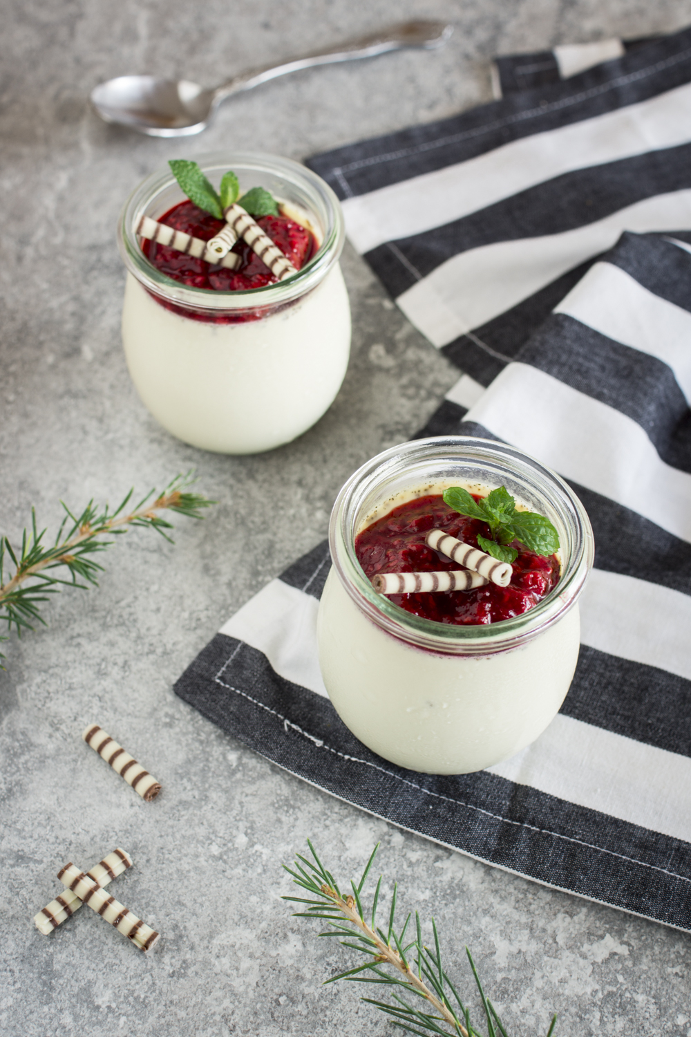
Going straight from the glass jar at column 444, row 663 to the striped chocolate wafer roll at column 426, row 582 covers 22 mm.
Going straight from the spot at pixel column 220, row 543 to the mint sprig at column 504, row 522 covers 126 mm.
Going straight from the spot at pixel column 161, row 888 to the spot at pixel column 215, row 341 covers 162 mm.
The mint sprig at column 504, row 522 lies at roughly 354 mm from the camera.
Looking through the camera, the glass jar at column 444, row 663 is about 344 mm away.
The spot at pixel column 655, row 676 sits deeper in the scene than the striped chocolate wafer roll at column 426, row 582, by 72 mm.
